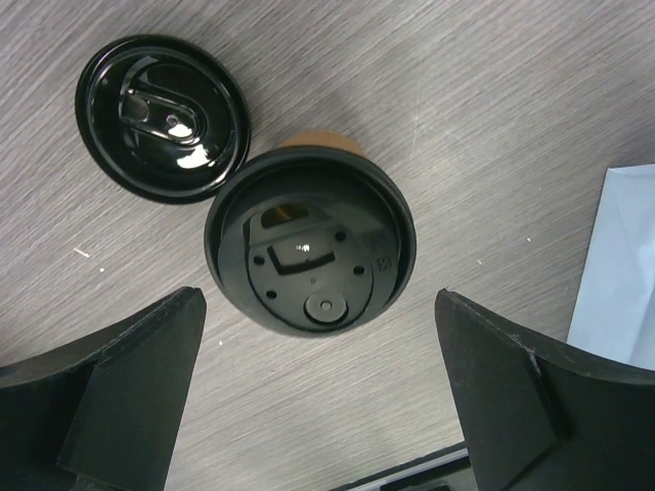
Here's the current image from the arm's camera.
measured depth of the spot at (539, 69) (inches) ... 8.4
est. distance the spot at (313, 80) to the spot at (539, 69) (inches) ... 4.8
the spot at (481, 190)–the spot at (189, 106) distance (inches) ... 7.1
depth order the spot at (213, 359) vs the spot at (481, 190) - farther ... spot at (213, 359)
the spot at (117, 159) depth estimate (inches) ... 8.7
